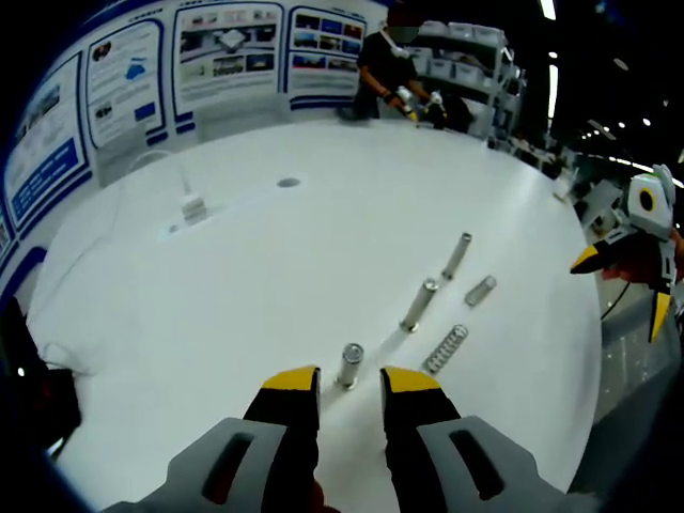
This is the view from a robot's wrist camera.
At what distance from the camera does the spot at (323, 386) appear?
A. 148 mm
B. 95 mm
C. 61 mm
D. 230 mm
A
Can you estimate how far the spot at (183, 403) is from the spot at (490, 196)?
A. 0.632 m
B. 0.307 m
A
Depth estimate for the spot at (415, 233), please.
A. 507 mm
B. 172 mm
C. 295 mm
C
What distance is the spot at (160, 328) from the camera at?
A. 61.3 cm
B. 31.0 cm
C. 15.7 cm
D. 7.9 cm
C
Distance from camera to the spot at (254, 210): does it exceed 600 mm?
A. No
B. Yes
A
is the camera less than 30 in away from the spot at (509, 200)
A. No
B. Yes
B
